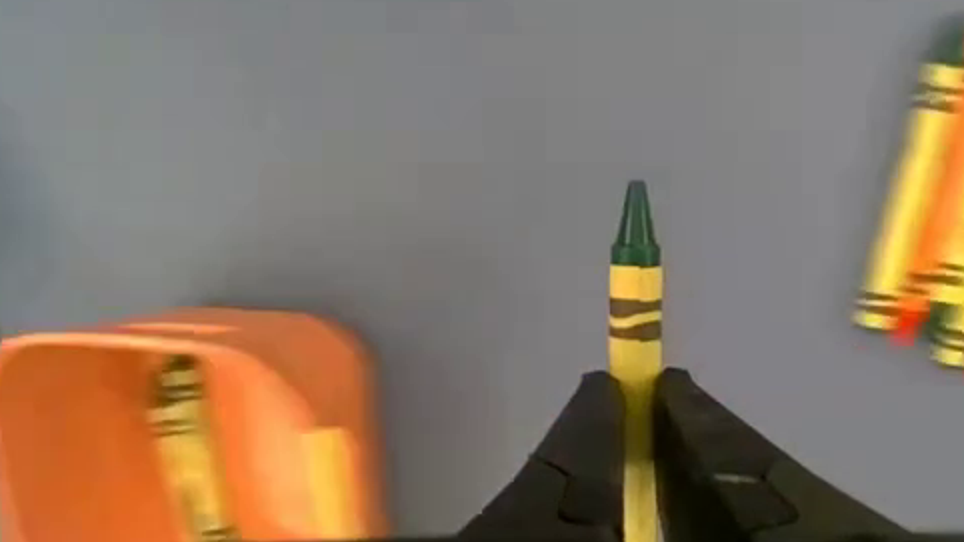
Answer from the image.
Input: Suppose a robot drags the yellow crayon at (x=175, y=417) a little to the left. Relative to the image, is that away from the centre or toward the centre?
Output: Away from the centre
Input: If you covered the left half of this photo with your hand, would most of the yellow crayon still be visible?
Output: No
